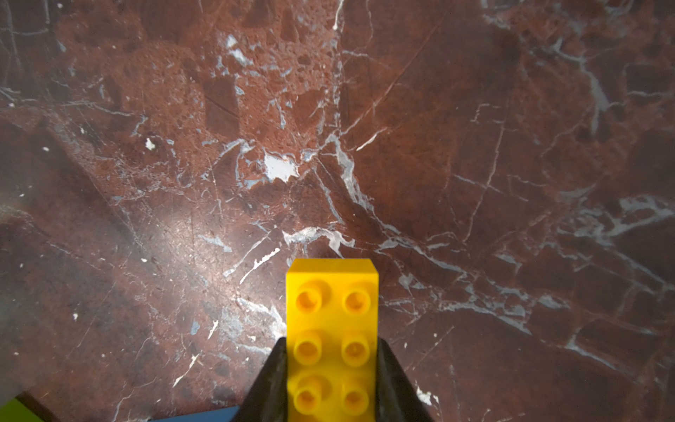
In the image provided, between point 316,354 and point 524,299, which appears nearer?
point 316,354

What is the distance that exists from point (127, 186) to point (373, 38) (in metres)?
0.16

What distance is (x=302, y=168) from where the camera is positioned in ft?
0.45

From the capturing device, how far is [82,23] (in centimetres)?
13.6

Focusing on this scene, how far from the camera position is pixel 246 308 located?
0.15 meters

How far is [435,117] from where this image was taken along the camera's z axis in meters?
0.13

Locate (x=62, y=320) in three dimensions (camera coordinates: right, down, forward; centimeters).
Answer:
(-17.1, 6.4, 15.1)

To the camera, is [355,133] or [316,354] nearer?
[316,354]

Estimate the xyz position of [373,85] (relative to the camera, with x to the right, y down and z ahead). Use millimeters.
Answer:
(24, -66, 133)

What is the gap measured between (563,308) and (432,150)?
0.12 metres

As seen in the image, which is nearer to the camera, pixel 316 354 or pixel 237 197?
pixel 316 354

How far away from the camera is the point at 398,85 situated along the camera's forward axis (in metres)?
0.13

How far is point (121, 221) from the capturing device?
0.14m

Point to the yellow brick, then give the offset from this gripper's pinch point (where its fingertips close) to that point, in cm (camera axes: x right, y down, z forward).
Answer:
(331, 292), offset (0.0, -2.5, -1.4)

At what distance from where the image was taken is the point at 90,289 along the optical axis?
0.488 ft

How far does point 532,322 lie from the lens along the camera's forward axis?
0.14 m

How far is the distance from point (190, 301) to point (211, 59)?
0.441 ft

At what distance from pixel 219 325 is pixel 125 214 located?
0.09 meters
